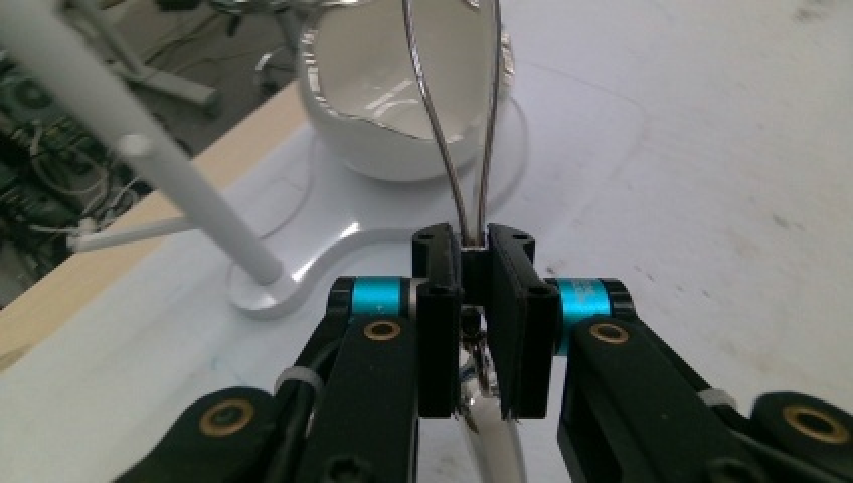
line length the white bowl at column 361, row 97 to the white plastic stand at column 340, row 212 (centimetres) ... 8.4
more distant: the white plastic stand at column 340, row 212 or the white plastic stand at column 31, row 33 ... white plastic stand at column 340, row 212
